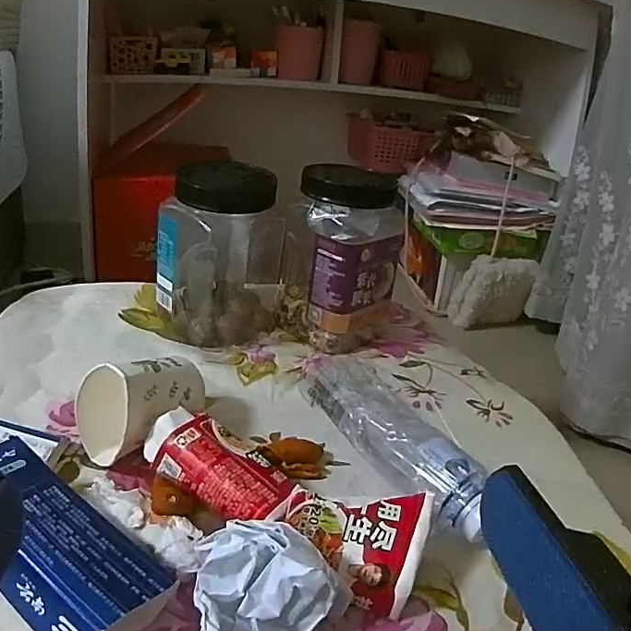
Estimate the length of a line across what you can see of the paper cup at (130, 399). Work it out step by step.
Physical size ≈ 9.6 cm
Opposite edges: (78, 430), (191, 363)
Size in pixels = √((191 − 78)² + (430 − 363)²) = 131 px
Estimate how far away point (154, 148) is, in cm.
120.0
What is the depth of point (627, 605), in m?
0.063
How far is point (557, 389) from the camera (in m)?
0.955
